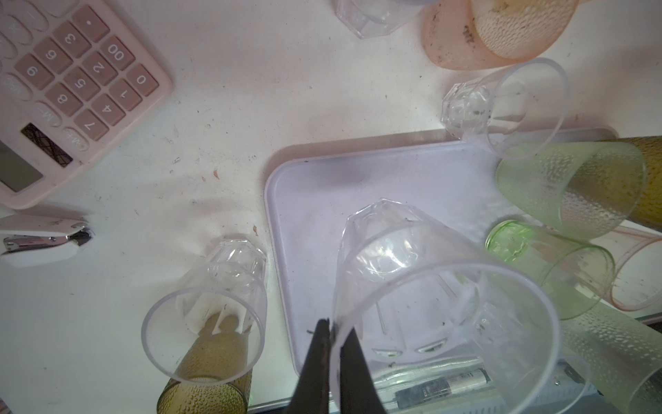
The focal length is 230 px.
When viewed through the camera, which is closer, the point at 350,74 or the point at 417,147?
the point at 350,74

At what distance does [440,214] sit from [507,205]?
8.0 centimetres

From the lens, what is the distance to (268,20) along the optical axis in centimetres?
18.8

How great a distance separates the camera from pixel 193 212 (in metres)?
0.226

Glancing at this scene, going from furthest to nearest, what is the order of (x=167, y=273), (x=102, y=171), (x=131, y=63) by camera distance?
1. (x=167, y=273)
2. (x=102, y=171)
3. (x=131, y=63)

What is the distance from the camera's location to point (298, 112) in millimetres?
211

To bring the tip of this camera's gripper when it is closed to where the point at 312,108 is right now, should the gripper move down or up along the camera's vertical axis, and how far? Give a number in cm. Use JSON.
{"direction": "up", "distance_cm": 13.2}

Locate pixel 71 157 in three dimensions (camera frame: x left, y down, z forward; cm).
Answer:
(20.3, -3.3, 17.9)

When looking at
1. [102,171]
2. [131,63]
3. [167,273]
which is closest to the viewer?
[131,63]

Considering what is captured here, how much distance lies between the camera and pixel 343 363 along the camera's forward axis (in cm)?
7.0

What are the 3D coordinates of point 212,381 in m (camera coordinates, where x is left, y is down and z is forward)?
(0.093, 0.129, 0.179)

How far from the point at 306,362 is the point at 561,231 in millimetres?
232

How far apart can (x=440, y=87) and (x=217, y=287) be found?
246mm

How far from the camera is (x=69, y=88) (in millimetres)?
171

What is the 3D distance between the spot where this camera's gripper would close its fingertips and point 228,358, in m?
0.152

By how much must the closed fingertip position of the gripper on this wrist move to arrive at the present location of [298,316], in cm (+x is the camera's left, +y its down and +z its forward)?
(4.0, 7.4, 18.0)

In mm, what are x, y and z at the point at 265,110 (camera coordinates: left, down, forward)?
(60, -78, 207)

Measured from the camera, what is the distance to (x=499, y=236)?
25.9 centimetres

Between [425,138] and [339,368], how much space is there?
213mm

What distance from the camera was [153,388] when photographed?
0.930 feet

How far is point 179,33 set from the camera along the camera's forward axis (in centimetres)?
18.4

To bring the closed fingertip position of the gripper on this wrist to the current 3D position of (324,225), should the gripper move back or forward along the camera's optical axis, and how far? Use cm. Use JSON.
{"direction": "forward", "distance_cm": 14.9}

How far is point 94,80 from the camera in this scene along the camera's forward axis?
173 millimetres

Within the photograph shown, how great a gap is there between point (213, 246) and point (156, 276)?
0.224 ft

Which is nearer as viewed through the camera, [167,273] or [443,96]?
[443,96]

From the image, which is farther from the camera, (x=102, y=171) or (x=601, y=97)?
(x=601, y=97)
